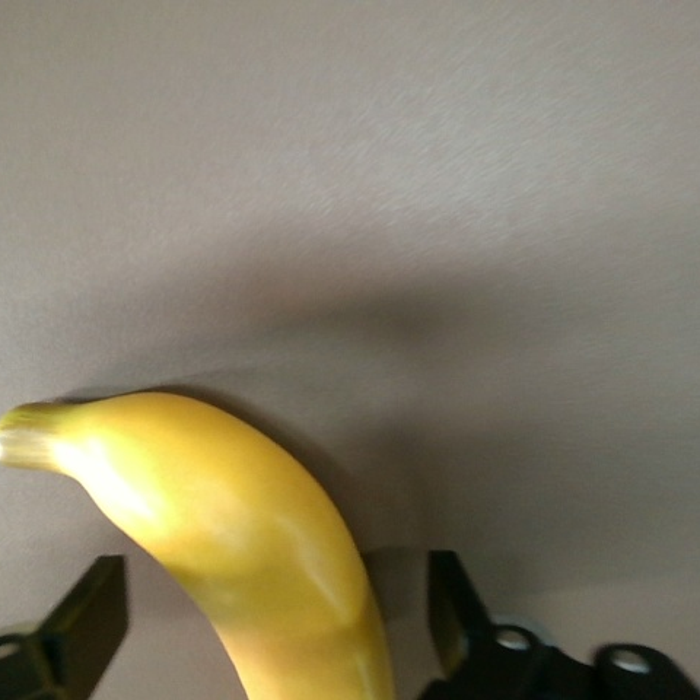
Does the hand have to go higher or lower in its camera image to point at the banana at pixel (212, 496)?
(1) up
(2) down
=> (1) up
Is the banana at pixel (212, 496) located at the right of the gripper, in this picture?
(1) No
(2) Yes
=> (1) No
